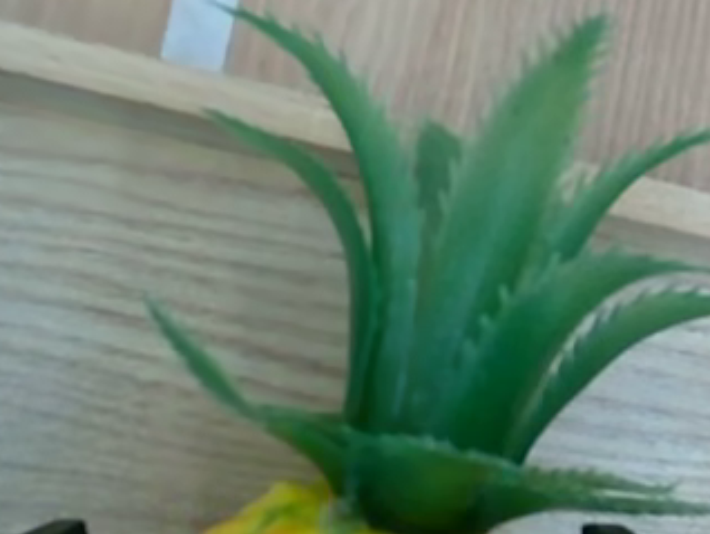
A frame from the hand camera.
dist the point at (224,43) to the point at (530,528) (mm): 110
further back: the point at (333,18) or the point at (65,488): point at (333,18)
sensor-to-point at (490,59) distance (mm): 178
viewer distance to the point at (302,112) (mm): 148
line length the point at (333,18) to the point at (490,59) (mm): 32
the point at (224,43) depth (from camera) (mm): 175
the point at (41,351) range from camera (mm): 154
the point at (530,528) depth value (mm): 154
